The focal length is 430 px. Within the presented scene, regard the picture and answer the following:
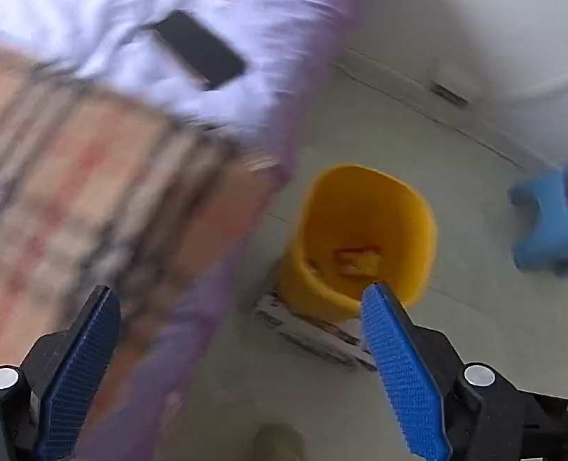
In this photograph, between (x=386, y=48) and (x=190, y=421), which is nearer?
(x=190, y=421)

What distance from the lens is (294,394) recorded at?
0.869m

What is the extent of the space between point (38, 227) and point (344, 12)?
2.133 ft

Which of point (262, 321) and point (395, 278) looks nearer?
point (395, 278)

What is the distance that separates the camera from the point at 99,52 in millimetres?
515

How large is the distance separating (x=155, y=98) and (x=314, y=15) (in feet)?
0.924

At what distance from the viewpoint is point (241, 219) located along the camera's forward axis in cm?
20.1

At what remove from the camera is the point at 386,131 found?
46.44 inches

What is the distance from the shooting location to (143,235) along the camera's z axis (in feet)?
0.571

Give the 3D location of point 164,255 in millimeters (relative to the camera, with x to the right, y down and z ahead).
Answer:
(-51, 11, 181)

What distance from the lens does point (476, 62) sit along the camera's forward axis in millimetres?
1022

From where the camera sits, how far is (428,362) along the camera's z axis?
0.288 ft

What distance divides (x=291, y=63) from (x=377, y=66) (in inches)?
27.91

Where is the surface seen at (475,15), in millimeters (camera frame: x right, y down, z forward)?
(493, -513, 898)

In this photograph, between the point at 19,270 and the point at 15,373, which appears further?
the point at 19,270

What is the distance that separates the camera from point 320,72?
2.057ft

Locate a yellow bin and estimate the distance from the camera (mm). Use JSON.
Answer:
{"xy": [358, 242], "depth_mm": 817}

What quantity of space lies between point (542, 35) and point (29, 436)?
1.179 metres
